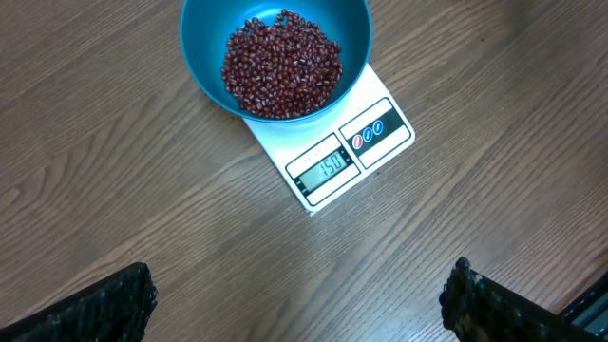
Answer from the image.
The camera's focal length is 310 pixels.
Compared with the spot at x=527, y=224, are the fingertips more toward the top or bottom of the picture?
The fingertips are nearer the bottom of the picture than the spot at x=527, y=224.
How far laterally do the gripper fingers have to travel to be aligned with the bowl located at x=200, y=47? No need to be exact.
My estimate is 10 cm to the left.
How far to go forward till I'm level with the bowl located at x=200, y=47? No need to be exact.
Close to 24 cm.
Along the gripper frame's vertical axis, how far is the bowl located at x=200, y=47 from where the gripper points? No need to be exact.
It's 5 cm up in the gripper's frame.
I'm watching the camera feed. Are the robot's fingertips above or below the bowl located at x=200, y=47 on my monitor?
The robot's fingertips appear below the bowl located at x=200, y=47 in the image.
